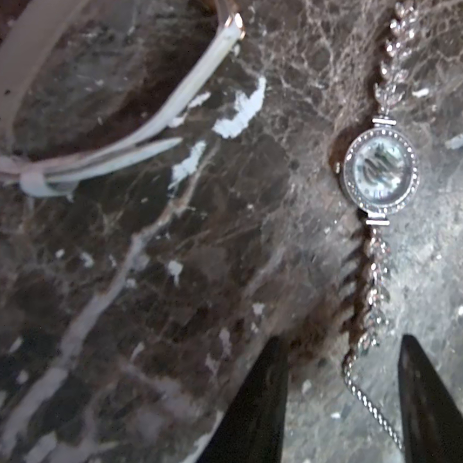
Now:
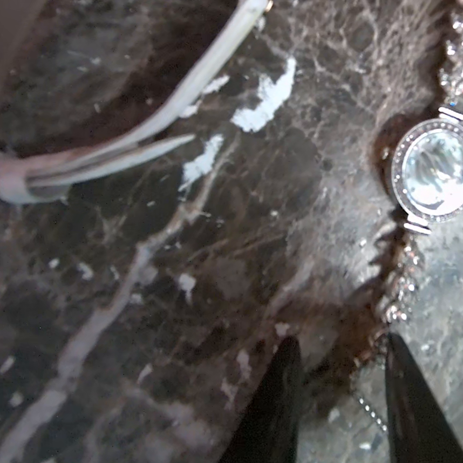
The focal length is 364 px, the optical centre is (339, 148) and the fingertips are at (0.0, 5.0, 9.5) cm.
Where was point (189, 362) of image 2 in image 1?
[176, 340]
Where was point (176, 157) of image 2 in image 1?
[166, 160]
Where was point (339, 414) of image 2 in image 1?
[311, 385]
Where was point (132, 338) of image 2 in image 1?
[127, 318]
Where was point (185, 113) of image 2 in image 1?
[173, 123]
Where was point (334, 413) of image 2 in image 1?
[307, 385]
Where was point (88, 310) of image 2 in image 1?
[88, 294]
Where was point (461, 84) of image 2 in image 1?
[391, 98]
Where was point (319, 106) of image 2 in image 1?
[286, 116]
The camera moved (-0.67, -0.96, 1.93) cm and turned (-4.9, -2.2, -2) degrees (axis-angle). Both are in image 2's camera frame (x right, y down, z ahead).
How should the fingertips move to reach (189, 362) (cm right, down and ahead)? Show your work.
Same point in image 1: (176, 340)
Lens distortion: small
Corrected for the turn = (176, 340) rotated by (4.9, 2.2, 2) degrees = (193, 294)
Disparity in y = 294 - 362 = -68 px
Pixels from centre = 294 - 148 = 146 px
Depth = (focal length * move down - pixels from centre * move ahead) / disparity = (364 * (-0.96) - 146 * 1.93) / (-68) = (-349.44 - 281.78) / (-68) = -631.22 / (-68) = 9.3 cm
Right of the camera ≈ -3.8 cm
Down from the camera ≈ 5.1 cm
From the fingertips = (right, down, depth) - fingertips = (-3.8, 5.1, 9.3) - (0.0, 5.0, 9.5) = (-3.8, 0.1, -0.2) cm
Between the fingers? maybe
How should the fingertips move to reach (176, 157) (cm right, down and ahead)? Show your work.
Same point in image 1: (166, 160)
Lens distortion: small
Corrected for the turn = (166, 160) rotated by (4.9, 2.2, 2) degrees = (183, 123)
Disparity in y = 123 - 157 = -34 px
Pixels from centre = 123 - 148 = -25 px
Depth = (focal length * move down - pixels from centre * move ahead) / disparity = (364 * (-0.96) - (-25) * 1.93) / (-34) = (-349.44 - (-48.25)) / (-34) = -301.19 / (-34) = 8.9 cm
Right of the camera = (x - centre x) * depth / focal length = (176 - 339) * 8.9 / 364 = -4.0 cm
Down from the camera = (y - centre y) * depth / focal length = (157 - 148) * 8.9 / 364 = 0.2 cm
From the fingertips = (right, down, depth) - fingertips = (-4.0, 0.2, 8.9) - (0.0, 5.0, 9.5) = (-4.0, -4.8, -0.6) cm
Between the fingers? no
